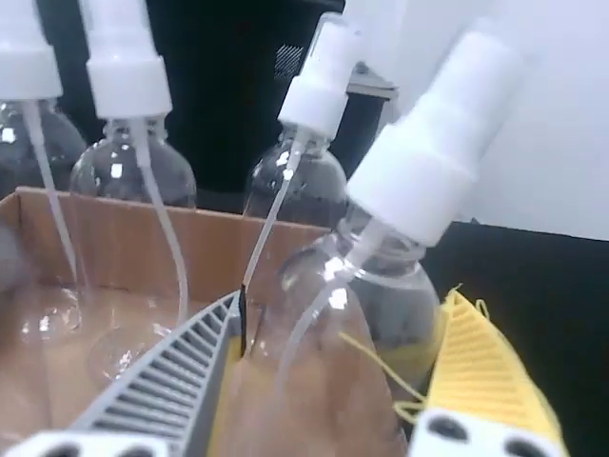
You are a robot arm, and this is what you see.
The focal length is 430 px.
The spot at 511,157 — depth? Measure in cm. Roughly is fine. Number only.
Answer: 114
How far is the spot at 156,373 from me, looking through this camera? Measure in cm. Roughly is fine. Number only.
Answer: 9
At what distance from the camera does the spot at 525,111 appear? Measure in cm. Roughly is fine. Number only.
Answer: 108
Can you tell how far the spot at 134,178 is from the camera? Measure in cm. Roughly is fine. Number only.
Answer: 18
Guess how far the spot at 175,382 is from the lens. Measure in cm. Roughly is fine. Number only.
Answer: 9
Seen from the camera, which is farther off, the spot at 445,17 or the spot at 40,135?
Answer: spot at 445,17
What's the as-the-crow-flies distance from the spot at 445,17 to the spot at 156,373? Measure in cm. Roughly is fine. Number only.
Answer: 150
